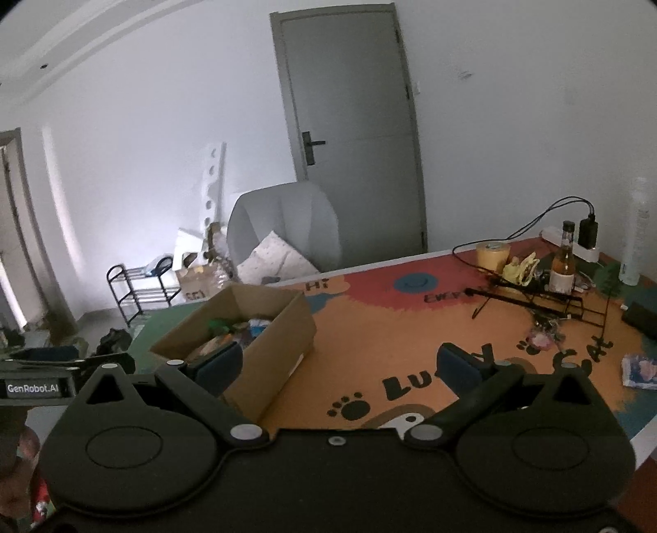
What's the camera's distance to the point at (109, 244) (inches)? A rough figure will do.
About 79 in
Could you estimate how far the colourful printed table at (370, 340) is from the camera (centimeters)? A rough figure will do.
About 48 cm
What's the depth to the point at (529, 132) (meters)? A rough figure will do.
About 0.84 m
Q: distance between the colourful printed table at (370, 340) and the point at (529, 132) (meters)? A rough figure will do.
About 0.93 m
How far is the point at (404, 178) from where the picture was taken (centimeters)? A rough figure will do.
About 208 cm
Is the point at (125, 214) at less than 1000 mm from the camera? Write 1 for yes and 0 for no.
0
